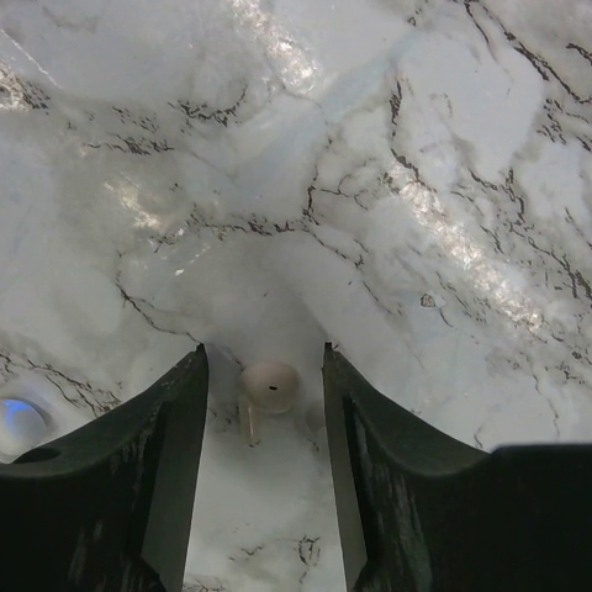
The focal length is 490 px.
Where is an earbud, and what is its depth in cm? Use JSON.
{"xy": [8, 426], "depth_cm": 14.9}
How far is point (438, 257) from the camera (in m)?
0.14
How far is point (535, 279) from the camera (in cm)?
14.4
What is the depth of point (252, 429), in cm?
16.2
